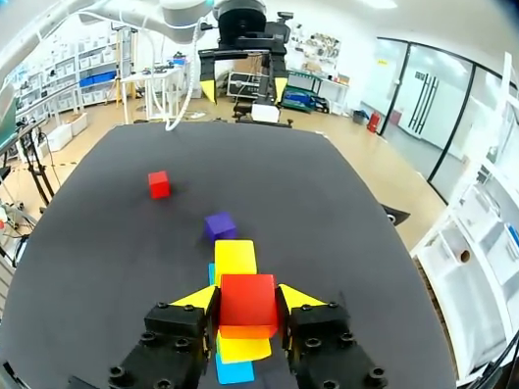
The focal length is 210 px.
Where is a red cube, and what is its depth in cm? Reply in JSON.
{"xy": [158, 179], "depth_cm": 29.7}
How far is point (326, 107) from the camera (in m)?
3.817
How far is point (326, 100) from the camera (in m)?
3.793
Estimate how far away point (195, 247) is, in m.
0.256
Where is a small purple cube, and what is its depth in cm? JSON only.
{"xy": [220, 224], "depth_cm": 25.1}
